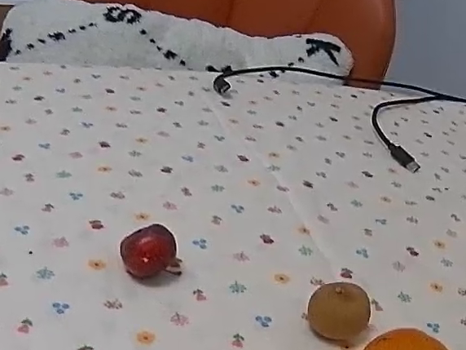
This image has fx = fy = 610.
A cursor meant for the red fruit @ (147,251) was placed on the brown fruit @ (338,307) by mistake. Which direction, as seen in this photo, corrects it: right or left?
left
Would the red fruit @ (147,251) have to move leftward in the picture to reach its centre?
no
